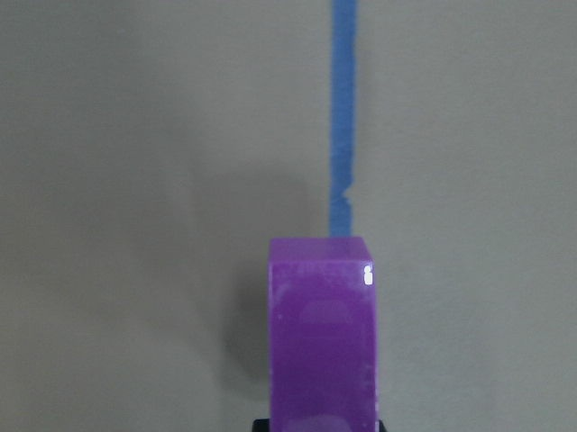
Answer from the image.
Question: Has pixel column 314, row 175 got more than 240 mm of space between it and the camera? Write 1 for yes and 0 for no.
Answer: 0

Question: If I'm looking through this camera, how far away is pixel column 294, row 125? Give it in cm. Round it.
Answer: 17 cm or so.

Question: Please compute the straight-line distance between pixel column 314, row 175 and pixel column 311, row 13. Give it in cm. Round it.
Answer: The distance is about 6 cm.

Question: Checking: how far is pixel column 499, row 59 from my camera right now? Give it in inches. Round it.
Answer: 7 in, roughly.

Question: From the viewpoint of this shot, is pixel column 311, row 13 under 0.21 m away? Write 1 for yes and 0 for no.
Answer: 1

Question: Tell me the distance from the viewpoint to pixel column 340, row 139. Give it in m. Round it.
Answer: Pixel column 340, row 139 sits about 0.17 m away.

